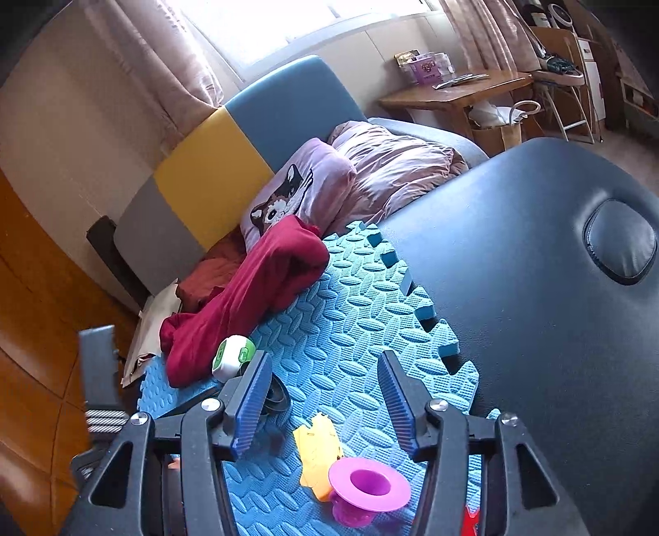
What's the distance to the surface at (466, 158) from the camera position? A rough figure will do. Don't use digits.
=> three hundred seventy-six millimetres
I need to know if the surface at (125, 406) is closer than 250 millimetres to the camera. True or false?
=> false
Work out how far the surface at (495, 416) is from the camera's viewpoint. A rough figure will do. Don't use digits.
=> one hundred thirty millimetres
